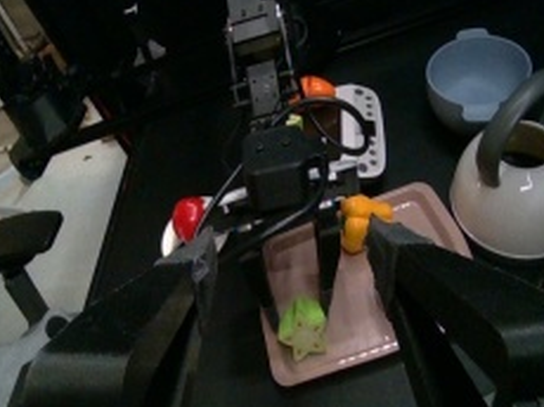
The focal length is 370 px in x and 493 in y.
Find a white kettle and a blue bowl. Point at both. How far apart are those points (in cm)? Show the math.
White kettle: at (521, 166), depth ≈ 40.7 cm
Blue bowl: at (478, 72), depth ≈ 55.9 cm
Offset across the image ≈ 12.2 cm
Depth offset = 55.9 - 40.7 = 15.2 cm
Total distance = sqrt(offset across the image^2 + depth offset^2) = sqrt(12.2^2 + 15.2^2) = 19.5 cm
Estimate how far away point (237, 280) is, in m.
0.483
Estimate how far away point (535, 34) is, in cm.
59.2
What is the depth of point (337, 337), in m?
0.395
